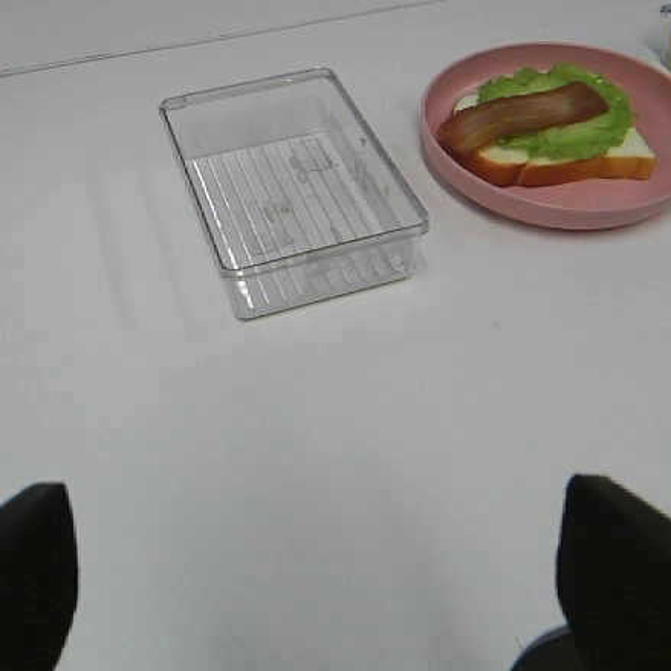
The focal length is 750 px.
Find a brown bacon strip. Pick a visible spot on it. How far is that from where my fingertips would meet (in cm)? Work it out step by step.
Where the fingertips would meet: pixel (314, 531), depth ≈ 12.1 cm
Brown bacon strip: pixel (473, 129), depth ≈ 55.1 cm
Ahead = object depth − fingertip depth = 55.1 − 12.1 = 43.0 cm
Right of the fingertips ≈ 11.5 cm
Down from the fingertips ≈ -18.0 cm
Total distance = √(ahead² + right² + down²) = √(43.0² + 11.5² + (-18.0)²) = 48.0 cm
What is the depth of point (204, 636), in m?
0.348
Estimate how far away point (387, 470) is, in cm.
40.5
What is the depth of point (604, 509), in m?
0.105
